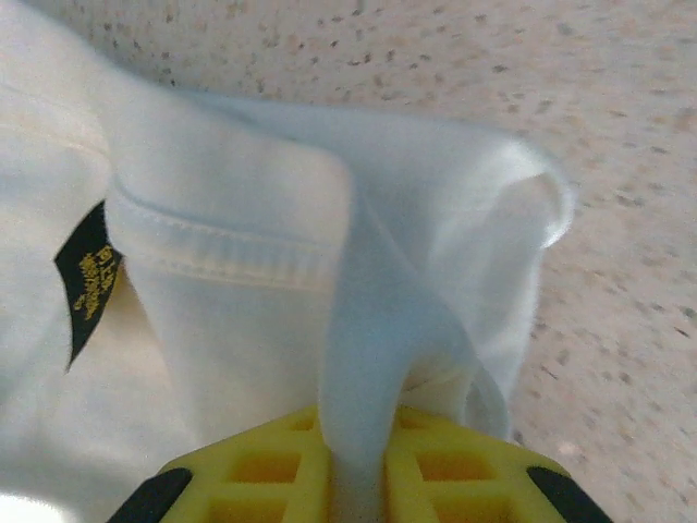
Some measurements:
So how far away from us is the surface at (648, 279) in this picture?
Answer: 4.6 inches or so.
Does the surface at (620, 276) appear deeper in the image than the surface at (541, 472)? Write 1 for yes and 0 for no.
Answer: 1
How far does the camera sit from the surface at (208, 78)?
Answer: About 5.0 inches.
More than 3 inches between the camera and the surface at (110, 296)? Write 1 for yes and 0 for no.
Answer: 1
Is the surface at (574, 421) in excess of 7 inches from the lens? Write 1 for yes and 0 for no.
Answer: 0
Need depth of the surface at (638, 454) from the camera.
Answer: The surface at (638, 454) sits about 4.8 inches away.
